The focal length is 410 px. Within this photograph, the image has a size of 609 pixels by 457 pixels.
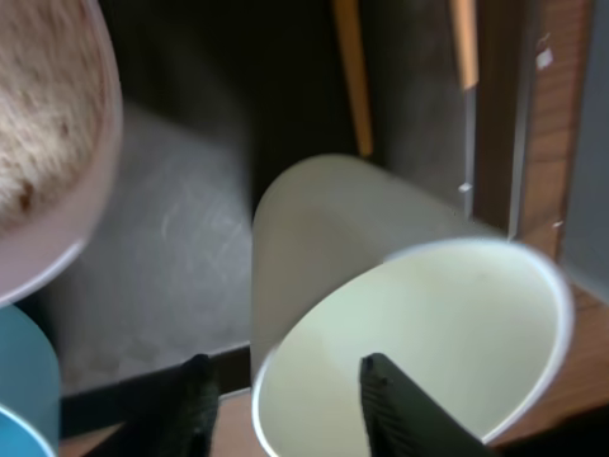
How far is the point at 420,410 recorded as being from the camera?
0.219 feet

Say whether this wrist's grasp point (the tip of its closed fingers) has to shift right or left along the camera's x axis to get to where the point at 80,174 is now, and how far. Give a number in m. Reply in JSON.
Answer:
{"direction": "left", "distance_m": 0.061}

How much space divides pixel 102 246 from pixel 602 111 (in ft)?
0.65

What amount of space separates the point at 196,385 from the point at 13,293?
0.06 meters

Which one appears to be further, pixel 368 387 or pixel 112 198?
pixel 112 198

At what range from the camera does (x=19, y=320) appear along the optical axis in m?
0.14

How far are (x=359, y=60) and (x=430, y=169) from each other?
0.176 feet

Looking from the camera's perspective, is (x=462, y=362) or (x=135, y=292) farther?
(x=135, y=292)

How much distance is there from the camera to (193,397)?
0.244 ft

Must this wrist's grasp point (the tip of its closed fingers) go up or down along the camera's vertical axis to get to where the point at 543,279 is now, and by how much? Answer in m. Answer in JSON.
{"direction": "up", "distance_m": 0.022}

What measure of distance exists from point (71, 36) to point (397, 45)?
0.10 m

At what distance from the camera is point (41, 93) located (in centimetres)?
11.1

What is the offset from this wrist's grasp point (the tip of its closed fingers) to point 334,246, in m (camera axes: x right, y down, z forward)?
(0.012, -0.030, 0.003)

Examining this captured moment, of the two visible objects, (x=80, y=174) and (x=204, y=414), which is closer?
(x=204, y=414)

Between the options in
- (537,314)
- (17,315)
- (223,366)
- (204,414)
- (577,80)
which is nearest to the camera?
(204,414)

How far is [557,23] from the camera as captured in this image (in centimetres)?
15.0

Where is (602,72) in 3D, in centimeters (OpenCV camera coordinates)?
(11.1, -5.8, 15.8)

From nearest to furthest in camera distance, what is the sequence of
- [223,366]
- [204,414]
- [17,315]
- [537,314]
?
[204,414], [537,314], [17,315], [223,366]

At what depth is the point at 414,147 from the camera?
0.16m

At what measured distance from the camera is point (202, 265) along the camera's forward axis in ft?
0.54

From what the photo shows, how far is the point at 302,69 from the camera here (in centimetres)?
13.9

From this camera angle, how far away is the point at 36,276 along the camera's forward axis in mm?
101

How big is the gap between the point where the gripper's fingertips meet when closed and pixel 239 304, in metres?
0.09

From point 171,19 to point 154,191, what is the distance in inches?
2.25

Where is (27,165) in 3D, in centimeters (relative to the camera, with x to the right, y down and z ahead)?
(-8.1, -1.8, 11.5)

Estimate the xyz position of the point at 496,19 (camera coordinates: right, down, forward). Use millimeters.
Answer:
(66, -72, 144)
